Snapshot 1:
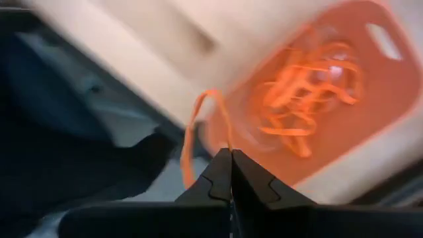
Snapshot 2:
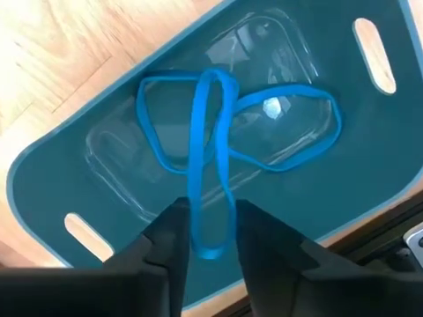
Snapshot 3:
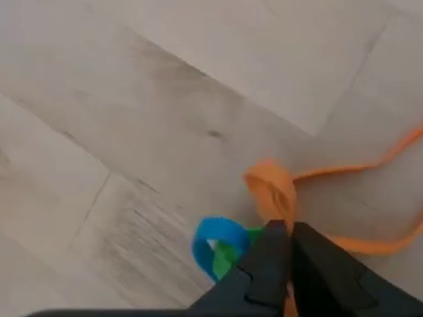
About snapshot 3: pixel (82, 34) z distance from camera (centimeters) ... 14.3
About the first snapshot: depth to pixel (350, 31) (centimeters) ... 17.7
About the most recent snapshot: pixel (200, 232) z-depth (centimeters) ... 11.5
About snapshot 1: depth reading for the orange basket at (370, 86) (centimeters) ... 19.3
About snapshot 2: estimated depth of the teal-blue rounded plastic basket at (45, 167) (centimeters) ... 11.5
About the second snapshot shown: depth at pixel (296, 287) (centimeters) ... 6.2
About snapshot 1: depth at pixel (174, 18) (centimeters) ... 19.8
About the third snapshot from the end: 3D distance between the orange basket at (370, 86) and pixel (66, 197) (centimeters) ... 36.9
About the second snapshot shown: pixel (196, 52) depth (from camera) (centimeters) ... 14.3
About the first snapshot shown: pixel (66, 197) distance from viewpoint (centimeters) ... 27.6
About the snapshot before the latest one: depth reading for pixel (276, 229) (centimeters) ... 8.0
